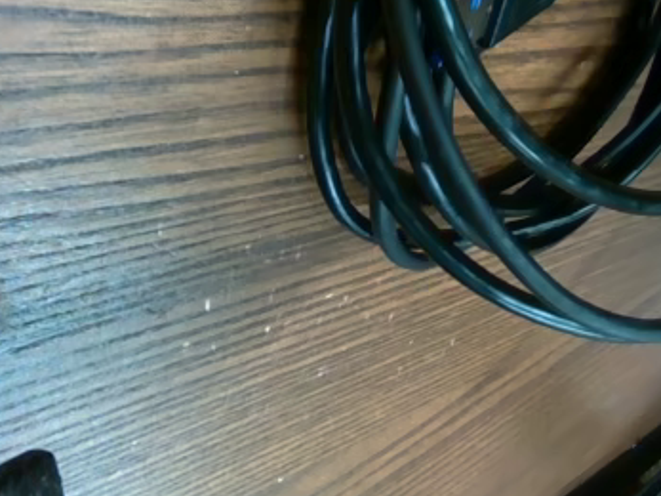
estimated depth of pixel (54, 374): 12 centimetres
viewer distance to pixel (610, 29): 16 centimetres
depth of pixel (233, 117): 11 centimetres
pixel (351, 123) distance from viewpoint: 11 centimetres
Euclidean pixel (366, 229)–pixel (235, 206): 3 centimetres
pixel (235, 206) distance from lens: 12 centimetres
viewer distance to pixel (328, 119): 12 centimetres
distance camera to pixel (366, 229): 13 centimetres
